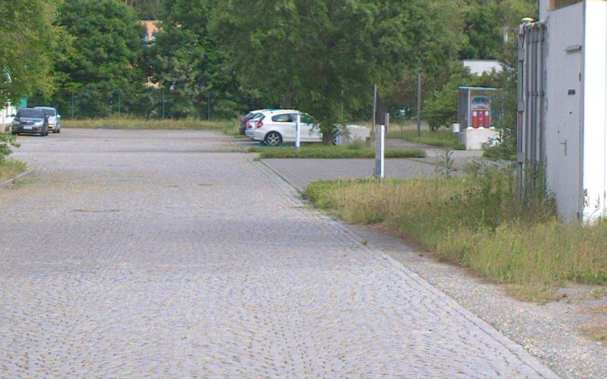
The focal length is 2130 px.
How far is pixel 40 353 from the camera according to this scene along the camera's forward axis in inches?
531

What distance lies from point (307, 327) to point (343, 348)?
133cm

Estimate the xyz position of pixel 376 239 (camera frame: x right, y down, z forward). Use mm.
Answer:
(879, 604, 25972)

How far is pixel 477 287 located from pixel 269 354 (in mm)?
5699

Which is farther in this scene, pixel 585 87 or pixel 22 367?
pixel 585 87

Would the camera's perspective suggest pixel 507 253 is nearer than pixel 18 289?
No

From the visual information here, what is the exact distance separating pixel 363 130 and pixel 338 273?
57418 millimetres

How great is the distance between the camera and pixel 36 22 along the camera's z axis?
4902 cm

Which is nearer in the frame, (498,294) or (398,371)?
(398,371)

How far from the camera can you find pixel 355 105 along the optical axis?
77.2m

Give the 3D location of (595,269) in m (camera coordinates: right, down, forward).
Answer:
(2.64, 0.71, 19.43)

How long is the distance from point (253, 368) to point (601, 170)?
33.0ft

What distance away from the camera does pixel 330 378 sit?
12219 mm

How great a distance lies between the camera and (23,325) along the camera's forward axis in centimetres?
1533

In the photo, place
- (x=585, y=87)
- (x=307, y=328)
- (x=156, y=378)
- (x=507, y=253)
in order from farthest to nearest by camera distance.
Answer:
(x=585, y=87) → (x=507, y=253) → (x=307, y=328) → (x=156, y=378)

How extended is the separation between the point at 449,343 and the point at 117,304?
3.69 metres

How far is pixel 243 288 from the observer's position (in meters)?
18.6

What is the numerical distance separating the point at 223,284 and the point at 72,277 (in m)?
1.80

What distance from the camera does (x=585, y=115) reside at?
2317 cm

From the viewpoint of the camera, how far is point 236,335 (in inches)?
571

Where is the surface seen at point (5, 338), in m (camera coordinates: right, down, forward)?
(-2.01, 1.00, 14.36)

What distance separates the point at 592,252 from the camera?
19603 millimetres

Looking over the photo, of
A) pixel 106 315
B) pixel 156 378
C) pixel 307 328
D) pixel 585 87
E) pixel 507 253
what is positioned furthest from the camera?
pixel 585 87
